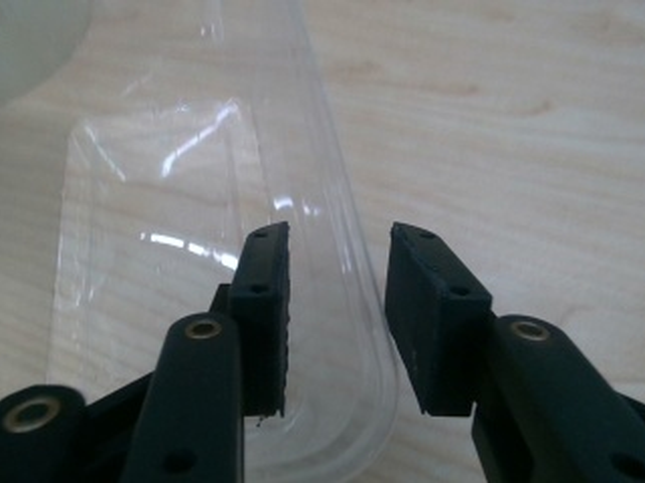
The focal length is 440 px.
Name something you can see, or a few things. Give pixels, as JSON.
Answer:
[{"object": "clear plastic lid", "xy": [172, 250]}]

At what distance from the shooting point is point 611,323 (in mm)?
162

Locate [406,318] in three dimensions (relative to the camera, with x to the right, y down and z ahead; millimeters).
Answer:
(17, 16, 94)

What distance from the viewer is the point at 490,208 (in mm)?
181

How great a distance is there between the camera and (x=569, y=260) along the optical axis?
17.2cm

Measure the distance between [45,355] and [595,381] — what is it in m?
0.159

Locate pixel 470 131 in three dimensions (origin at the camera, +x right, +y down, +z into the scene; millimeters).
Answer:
(65, -49, 198)

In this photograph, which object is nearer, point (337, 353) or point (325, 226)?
point (337, 353)

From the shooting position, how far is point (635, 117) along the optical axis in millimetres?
205

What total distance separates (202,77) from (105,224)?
8.6 centimetres

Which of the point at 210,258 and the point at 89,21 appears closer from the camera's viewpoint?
the point at 210,258

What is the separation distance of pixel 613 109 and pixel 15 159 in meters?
0.268

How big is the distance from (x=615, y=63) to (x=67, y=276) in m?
0.266

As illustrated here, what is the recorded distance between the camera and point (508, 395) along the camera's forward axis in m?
0.066

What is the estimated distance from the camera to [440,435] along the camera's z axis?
0.467 ft

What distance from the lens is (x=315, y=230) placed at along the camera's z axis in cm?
17.2

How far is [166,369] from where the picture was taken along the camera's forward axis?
0.201ft

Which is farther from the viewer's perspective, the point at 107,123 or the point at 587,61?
the point at 587,61
